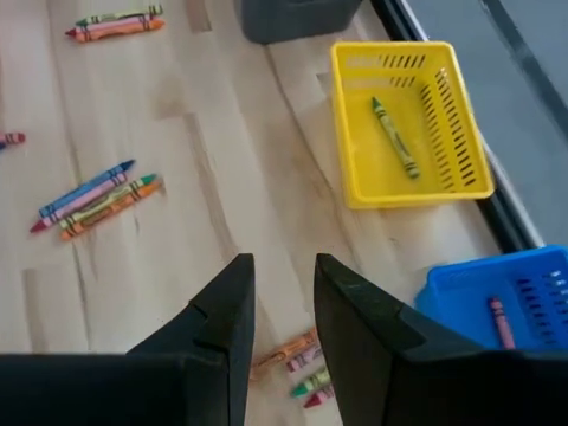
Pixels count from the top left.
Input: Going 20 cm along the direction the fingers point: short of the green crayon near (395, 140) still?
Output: Yes.
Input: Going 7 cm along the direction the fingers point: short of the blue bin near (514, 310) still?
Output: Yes.
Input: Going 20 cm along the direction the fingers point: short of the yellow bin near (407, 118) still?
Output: Yes.
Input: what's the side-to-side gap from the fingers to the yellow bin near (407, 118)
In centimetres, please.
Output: Right by 13.6 cm.
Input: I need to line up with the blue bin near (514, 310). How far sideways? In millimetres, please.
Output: Right by 204 mm.
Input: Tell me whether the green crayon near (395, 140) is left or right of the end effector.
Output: Right.
